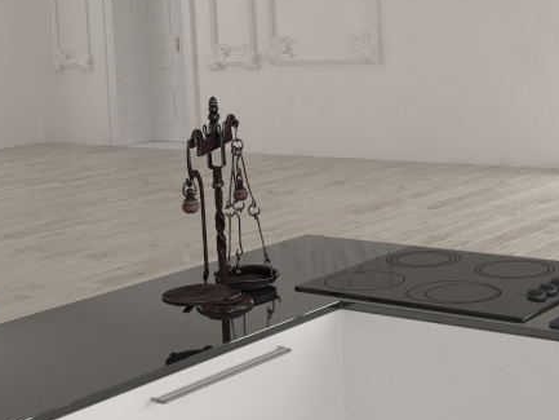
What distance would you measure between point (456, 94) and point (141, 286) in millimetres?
8468

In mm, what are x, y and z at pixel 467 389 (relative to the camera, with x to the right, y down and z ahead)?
(405, 382, 2485)

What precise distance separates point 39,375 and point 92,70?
12.5 metres

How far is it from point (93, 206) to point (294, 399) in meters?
7.49

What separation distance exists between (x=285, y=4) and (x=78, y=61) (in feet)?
11.5

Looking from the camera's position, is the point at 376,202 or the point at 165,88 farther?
the point at 165,88

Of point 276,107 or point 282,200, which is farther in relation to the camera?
point 276,107

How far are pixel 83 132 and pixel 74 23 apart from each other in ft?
4.54

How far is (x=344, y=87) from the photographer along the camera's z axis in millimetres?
11943

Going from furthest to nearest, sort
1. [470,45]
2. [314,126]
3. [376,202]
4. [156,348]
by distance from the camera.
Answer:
[314,126], [470,45], [376,202], [156,348]

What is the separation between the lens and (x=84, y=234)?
8.60 meters

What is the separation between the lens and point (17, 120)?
15.0m

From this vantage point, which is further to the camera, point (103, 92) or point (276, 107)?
point (103, 92)

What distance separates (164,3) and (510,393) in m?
12.4

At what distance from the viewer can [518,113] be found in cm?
1063

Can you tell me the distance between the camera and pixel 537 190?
933 centimetres

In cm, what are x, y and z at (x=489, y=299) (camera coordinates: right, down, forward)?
(47, 20, 257)

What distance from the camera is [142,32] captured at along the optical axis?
1451 cm

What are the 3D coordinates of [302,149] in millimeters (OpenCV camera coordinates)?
(253, -661, 12449)

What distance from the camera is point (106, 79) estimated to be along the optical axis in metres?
14.3

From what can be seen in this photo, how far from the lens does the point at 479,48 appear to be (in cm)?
1078

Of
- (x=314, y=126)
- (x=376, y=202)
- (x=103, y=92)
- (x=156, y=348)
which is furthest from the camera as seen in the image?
(x=103, y=92)

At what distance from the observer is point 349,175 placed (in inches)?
426
